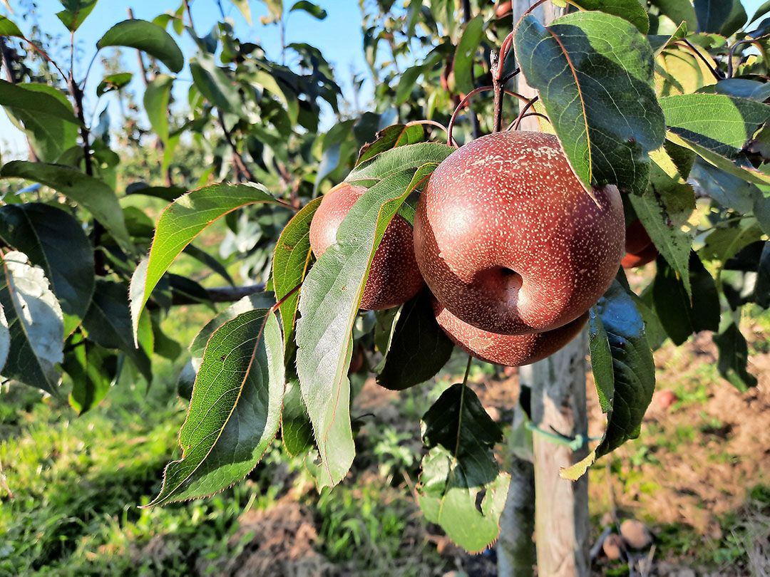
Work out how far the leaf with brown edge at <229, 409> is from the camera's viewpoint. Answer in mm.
319 mm

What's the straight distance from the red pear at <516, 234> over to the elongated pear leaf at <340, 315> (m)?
0.071 m

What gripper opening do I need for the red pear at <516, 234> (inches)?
3.1 in

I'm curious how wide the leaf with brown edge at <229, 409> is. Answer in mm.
42 mm

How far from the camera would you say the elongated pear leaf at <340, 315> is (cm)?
24.8 cm

